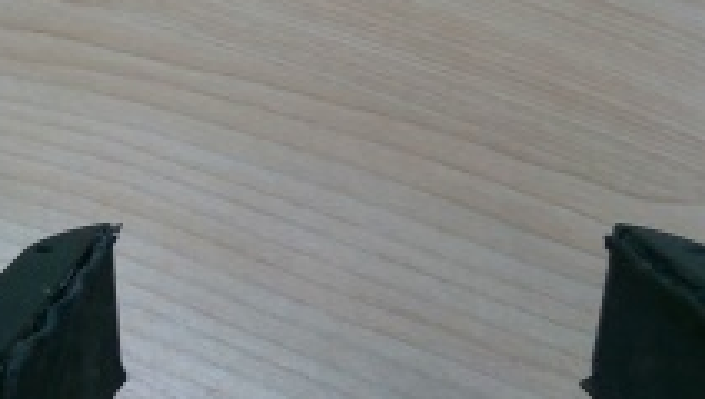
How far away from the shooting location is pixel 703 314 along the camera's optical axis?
0.080 meters

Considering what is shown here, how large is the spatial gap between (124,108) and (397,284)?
82 mm

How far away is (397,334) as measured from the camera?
0.486 feet

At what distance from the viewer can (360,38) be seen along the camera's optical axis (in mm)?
195

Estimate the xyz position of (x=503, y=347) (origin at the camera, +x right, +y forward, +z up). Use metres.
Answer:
(0.030, 0.148, -0.030)

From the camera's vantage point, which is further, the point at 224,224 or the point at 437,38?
the point at 437,38

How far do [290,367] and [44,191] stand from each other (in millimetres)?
73

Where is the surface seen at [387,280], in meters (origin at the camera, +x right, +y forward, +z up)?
(0.007, 0.155, -0.017)

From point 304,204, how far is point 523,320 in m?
0.054

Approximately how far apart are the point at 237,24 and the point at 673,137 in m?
0.114

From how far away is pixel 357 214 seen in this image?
16.4cm

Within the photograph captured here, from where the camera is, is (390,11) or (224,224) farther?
(390,11)

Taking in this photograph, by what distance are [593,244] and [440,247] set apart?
3.3 cm

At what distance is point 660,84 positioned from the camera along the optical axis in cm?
18.9

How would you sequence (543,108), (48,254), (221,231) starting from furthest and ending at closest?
(543,108), (221,231), (48,254)

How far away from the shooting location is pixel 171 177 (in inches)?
6.60

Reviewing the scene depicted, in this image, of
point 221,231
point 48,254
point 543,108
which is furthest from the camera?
point 543,108

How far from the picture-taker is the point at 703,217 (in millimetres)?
167

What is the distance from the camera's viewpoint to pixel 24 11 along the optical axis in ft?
0.648

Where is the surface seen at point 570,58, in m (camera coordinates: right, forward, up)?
(0.056, 0.193, 0.036)

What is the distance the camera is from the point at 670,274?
0.289 feet

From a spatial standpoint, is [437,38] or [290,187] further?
[437,38]

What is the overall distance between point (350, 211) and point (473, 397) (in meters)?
0.049
